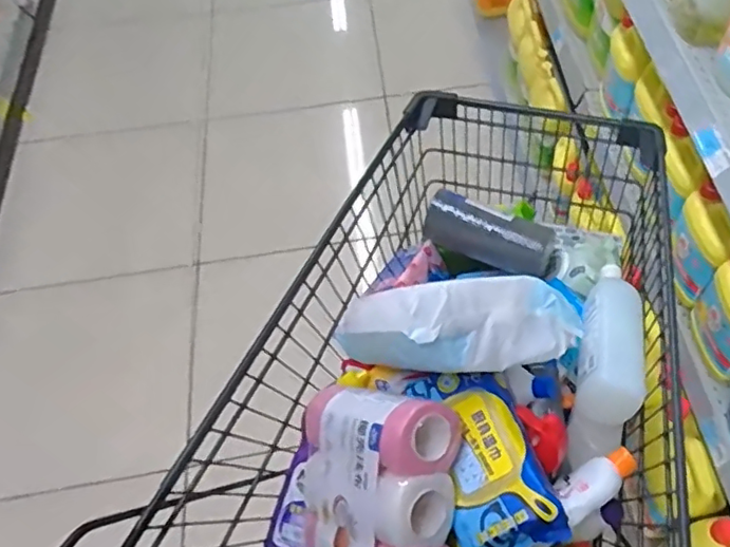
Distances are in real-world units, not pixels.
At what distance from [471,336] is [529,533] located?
207 mm

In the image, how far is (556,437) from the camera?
64.7 centimetres

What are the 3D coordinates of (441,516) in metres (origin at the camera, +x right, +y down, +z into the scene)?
(0.077, 0.241, 0.589)

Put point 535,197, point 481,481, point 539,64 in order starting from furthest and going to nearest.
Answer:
1. point 539,64
2. point 535,197
3. point 481,481

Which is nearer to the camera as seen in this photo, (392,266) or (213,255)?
(392,266)

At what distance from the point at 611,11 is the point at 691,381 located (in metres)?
0.756

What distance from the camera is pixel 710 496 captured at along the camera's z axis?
884 mm

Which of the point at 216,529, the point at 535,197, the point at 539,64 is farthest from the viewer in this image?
the point at 539,64

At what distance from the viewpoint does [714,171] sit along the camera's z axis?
79.2 centimetres

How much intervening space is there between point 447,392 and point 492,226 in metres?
0.328

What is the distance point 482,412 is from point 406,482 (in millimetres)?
114

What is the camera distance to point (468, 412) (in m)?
0.640

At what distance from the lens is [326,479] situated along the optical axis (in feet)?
2.209

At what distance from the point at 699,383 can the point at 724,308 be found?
16.1 centimetres

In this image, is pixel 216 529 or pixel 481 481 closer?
pixel 481 481

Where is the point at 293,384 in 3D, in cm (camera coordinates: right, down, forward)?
(-8.3, 14.2, 79.9)

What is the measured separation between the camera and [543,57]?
5.190 feet

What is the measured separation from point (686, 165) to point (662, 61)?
17.6 cm

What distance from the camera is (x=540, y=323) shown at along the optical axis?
64.0 centimetres

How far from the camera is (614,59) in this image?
4.000 ft

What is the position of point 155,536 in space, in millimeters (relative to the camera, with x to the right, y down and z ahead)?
(-180, 236, 579)

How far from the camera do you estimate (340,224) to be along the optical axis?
806mm

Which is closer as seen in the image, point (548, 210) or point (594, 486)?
point (594, 486)
